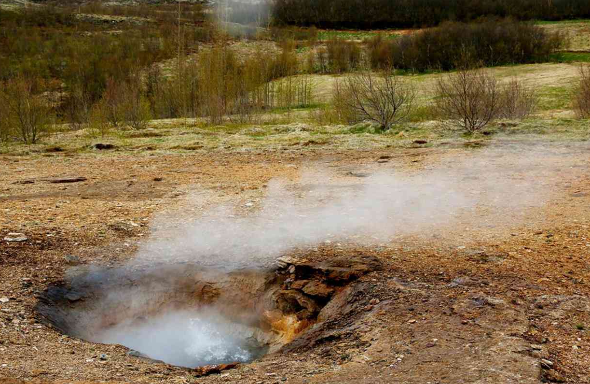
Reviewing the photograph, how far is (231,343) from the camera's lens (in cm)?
558

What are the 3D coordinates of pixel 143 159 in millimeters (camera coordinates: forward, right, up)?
(14032, -3803, 821)

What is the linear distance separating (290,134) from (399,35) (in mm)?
41528

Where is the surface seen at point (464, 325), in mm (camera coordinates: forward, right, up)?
(4409, 1284, -1022)

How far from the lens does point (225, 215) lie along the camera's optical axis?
25.9 feet

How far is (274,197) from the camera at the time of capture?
9011 millimetres

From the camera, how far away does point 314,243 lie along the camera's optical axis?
660cm

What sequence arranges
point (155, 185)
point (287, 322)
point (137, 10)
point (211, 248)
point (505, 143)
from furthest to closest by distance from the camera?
1. point (137, 10)
2. point (505, 143)
3. point (155, 185)
4. point (211, 248)
5. point (287, 322)

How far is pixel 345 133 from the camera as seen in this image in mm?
18662

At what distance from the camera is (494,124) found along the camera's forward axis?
17.3 m

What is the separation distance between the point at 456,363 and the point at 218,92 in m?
22.5

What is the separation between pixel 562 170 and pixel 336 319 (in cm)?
756

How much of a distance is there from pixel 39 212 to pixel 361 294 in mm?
5151

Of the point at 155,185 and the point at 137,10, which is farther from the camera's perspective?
the point at 137,10

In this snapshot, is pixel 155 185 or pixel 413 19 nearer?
pixel 155 185

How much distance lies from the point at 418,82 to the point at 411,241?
113ft

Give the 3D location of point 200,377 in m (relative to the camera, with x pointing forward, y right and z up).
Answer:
(3.98, -0.67, -1.33)

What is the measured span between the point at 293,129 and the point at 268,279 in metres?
14.4

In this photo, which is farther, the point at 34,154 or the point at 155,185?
the point at 34,154

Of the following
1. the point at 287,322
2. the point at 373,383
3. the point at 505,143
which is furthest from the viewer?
the point at 505,143

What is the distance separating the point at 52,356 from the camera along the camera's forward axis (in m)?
4.12

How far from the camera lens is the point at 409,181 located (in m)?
10.1

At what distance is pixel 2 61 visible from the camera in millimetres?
43185
